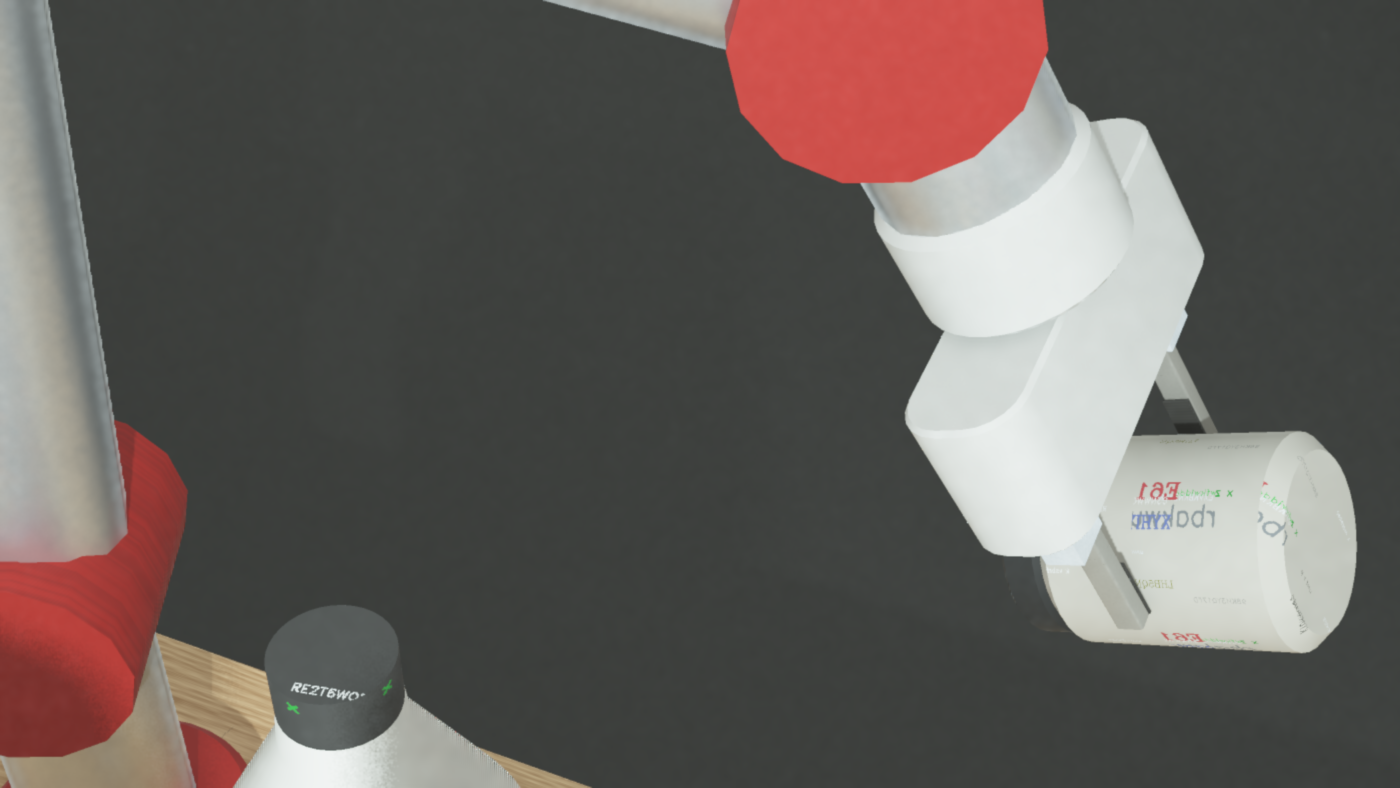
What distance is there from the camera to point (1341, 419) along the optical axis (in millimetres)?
1894

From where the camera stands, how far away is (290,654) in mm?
410

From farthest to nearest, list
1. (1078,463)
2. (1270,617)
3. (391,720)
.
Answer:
(1270,617)
(1078,463)
(391,720)

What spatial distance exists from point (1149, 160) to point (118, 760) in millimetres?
412

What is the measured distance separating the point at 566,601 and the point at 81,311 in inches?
45.65

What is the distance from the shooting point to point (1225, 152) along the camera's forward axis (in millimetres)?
2289

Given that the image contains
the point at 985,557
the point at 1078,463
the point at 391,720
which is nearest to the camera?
the point at 391,720

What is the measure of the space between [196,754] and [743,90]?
0.408 metres

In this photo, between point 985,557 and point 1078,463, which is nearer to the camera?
point 1078,463

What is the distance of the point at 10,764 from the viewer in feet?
2.129

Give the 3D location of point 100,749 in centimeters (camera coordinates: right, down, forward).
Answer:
(-21.2, 12.5, 64.0)

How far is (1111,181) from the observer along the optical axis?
0.527 metres

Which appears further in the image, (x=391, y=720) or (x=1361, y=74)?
(x=1361, y=74)

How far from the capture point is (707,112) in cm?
234.6

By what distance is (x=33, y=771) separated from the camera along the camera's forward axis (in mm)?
644

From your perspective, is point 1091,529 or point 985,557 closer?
point 1091,529

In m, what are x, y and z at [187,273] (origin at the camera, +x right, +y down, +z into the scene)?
(-0.583, -0.137, 2.063)

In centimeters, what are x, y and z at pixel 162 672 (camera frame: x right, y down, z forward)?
(-19.7, 10.2, 66.4)

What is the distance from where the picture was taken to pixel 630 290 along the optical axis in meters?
2.050

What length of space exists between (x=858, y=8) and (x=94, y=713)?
1.139 feet

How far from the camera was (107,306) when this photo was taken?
2014 mm

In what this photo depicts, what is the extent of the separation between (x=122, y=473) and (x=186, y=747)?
0.533 feet

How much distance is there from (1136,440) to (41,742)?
385 millimetres
